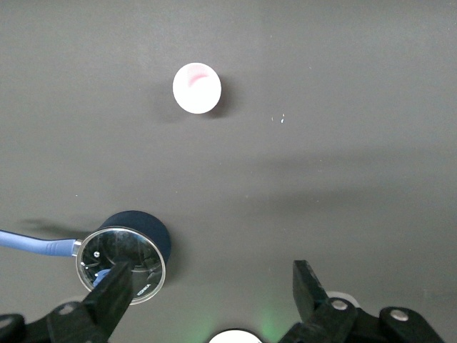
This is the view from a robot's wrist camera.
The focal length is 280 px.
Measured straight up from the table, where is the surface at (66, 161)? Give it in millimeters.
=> 0
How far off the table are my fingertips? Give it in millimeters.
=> 394
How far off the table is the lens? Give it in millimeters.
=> 532
